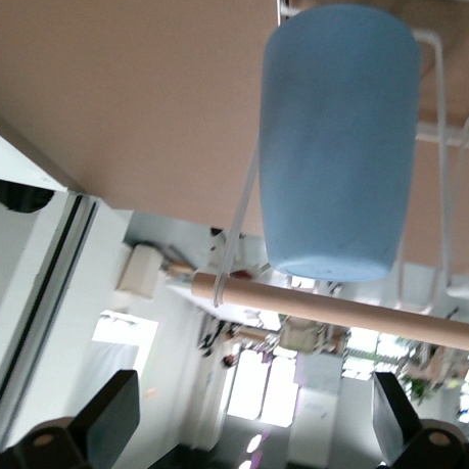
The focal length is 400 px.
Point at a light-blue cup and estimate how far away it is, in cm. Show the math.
Position in the image: (336, 143)
Edges: (329, 279), (345, 5)
Apparent size = √((345 − 329)² + (279 − 5)²) = 274 px
Actual size ≈ 12.3 cm
Distance = focal length × actual size / apparent size = 400 × 12.3 / 274 = 18.0 cm
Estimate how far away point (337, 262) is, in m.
0.167
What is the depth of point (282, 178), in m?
0.178
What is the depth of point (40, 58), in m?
0.333
